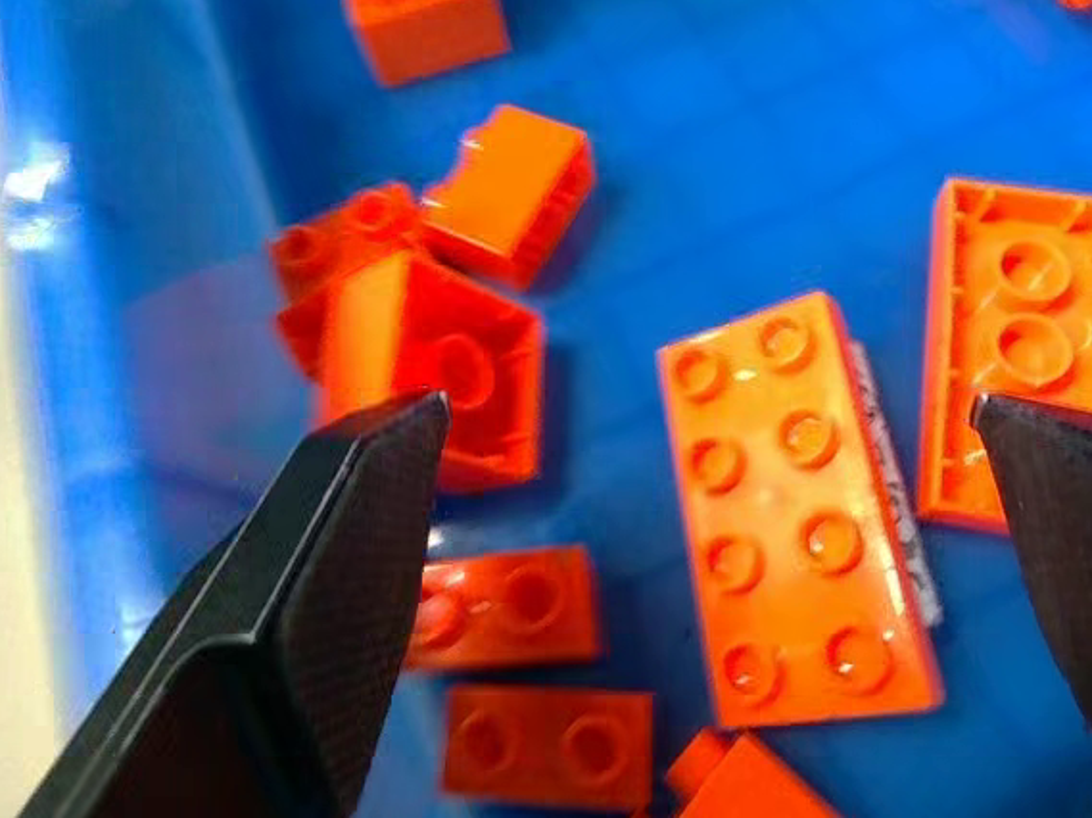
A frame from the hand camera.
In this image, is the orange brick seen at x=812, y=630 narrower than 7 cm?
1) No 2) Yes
2)
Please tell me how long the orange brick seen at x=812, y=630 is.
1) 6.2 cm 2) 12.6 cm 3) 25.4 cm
1)
